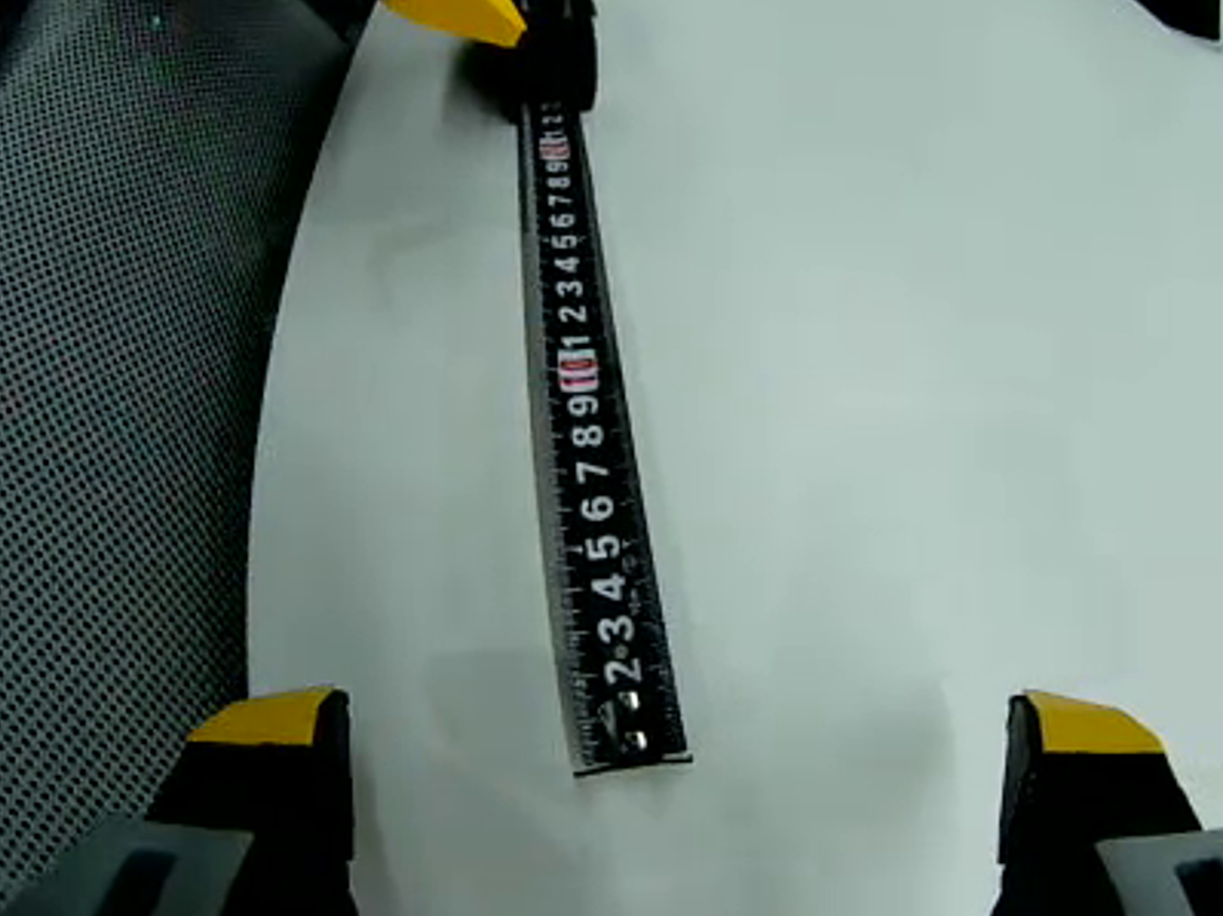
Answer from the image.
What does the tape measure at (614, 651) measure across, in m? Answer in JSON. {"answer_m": 0.024}
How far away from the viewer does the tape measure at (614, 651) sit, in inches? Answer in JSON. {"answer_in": 5.2}
